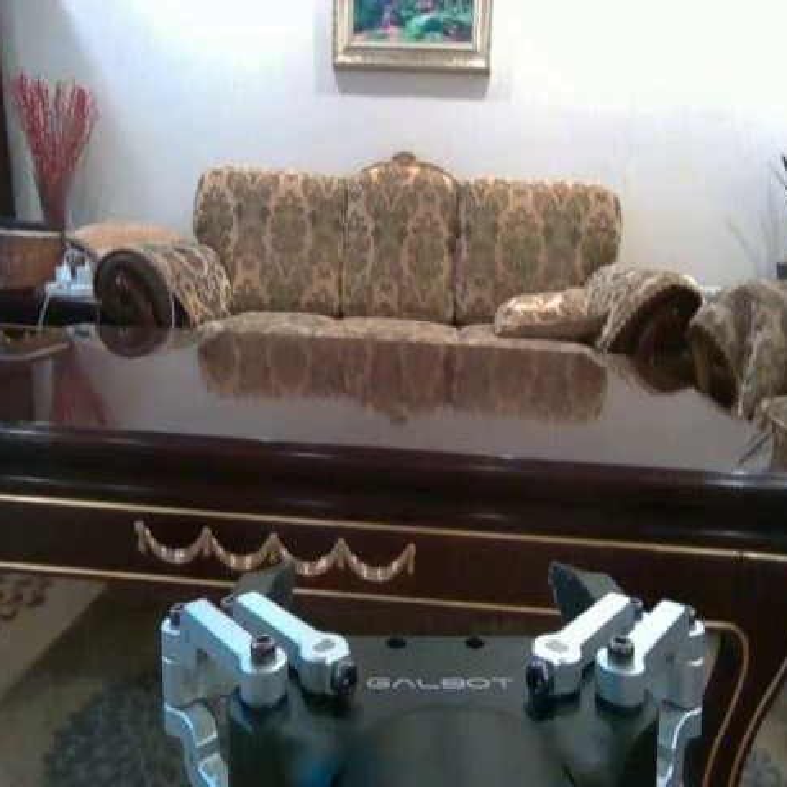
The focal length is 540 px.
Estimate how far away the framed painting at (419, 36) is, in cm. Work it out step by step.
True size ≈ 75.8 cm
Edges: (335, 36), (489, 36)
Size in the image = 489 - 335 = 154 px
Depth = focal length * true size / size in the image = 540 * 75.8 / 154 = 265.8 cm
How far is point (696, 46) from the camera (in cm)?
254.8
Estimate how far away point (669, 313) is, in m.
1.856
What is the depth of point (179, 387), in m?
1.072
